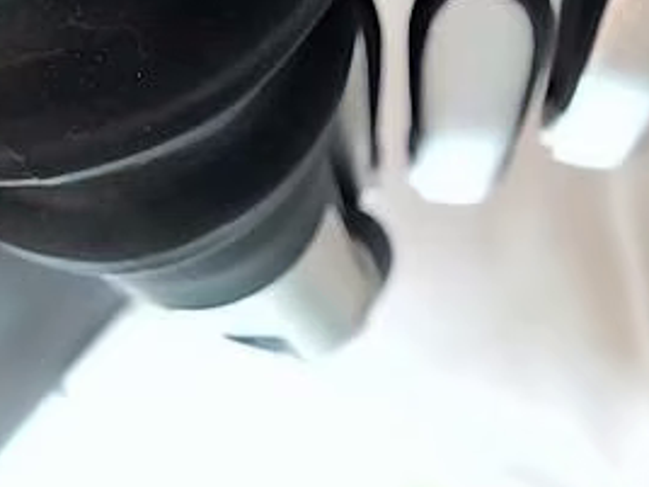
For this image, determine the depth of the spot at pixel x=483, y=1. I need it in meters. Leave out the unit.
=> 0.082
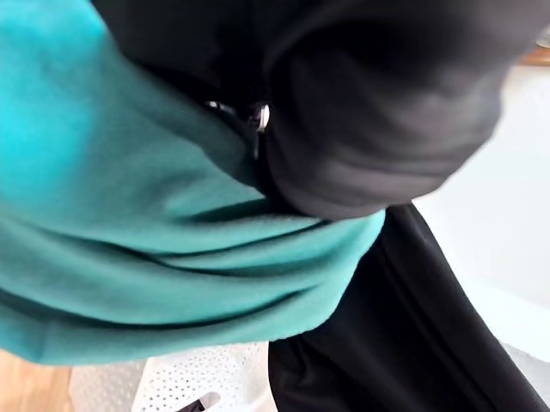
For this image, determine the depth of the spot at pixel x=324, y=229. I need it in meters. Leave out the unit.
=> 0.075
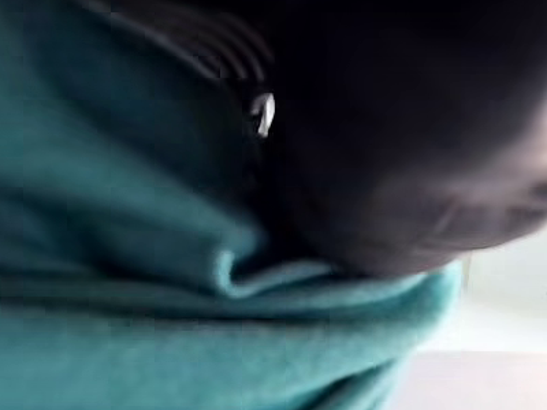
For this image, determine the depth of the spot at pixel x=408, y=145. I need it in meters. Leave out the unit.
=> 0.052
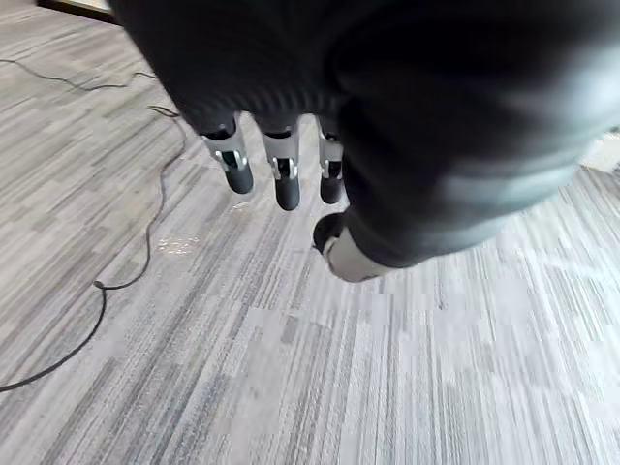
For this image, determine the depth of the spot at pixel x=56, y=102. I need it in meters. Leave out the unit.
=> 0.944
